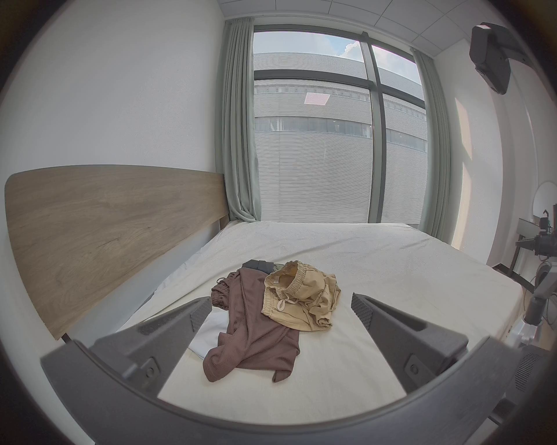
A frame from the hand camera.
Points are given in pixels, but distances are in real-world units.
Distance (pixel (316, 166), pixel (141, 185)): 146cm.
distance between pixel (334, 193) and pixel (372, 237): 68cm.
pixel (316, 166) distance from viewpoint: 149cm.
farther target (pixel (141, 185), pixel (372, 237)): Pixel (372, 237).
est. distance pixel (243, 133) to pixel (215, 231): 92cm.
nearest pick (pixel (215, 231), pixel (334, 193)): Pixel (215, 231).
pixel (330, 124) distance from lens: 138cm.
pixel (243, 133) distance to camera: 123cm.
